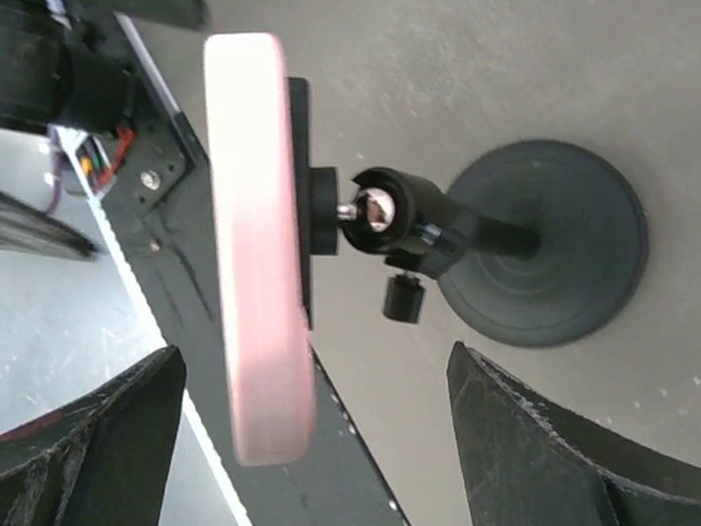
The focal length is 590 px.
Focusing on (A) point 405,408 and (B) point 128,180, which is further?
(B) point 128,180

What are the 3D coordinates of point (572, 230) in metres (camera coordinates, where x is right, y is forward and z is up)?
(0.113, 0.301, 0.017)

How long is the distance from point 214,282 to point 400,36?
0.21 metres

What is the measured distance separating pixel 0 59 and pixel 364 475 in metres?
0.35

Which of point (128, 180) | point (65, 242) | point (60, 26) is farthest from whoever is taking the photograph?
point (128, 180)

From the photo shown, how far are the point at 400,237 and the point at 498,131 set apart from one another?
186mm

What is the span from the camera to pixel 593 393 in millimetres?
311

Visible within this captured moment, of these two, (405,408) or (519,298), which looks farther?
(405,408)

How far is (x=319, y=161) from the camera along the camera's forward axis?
395 mm

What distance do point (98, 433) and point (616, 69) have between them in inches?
11.98

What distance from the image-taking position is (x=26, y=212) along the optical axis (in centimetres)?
13.3

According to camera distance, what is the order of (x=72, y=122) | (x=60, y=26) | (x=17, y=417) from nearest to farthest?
1. (x=60, y=26)
2. (x=72, y=122)
3. (x=17, y=417)

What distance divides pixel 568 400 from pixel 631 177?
12.1cm

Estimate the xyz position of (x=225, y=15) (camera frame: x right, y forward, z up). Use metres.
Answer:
(-0.093, 0.434, 0.182)

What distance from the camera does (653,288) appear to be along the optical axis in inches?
11.69

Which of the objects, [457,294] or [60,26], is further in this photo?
[60,26]

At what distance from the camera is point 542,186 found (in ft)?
1.01

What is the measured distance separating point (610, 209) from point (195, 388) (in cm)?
31.5

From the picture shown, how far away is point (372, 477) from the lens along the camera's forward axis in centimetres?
37.5

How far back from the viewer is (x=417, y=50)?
35.9 centimetres

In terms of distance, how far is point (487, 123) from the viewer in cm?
33.8

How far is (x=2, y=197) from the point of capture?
0.430 feet

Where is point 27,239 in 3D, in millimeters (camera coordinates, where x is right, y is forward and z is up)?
(-76, 135, 6)
